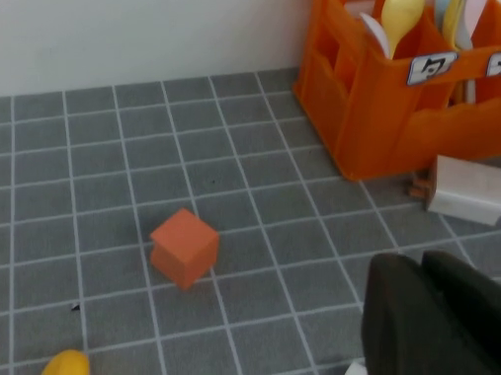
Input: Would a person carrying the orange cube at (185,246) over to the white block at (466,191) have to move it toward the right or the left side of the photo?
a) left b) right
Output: b)
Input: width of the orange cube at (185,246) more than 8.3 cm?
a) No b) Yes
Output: a)
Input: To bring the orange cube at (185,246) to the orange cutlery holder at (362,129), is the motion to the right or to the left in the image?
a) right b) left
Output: a)
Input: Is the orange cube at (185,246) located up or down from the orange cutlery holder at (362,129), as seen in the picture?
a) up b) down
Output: b)
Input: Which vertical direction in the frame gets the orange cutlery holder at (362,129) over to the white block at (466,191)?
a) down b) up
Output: a)
